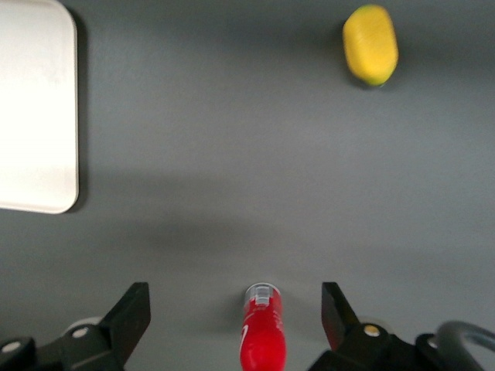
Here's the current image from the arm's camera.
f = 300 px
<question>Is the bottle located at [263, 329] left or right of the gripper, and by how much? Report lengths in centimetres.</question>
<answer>2.2 centimetres right.</answer>
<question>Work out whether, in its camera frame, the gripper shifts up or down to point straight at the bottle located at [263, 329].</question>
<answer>Down.</answer>
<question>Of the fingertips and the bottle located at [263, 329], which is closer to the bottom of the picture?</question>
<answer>The bottle located at [263, 329].</answer>
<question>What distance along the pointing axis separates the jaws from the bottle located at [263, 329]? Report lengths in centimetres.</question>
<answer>About 16.4 centimetres.</answer>
